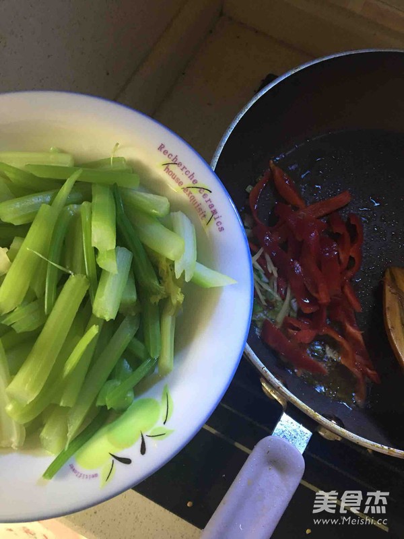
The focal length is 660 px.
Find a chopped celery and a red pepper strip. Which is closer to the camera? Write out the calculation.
Chopped celery: pixel (49, 342), depth ≈ 28.7 cm
Red pepper strip: pixel (287, 271), depth ≈ 40.6 cm
Comparison: 28.7 < 40.6
Closer: chopped celery
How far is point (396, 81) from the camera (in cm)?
43.0
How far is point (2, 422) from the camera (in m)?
0.284
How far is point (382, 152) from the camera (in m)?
0.444
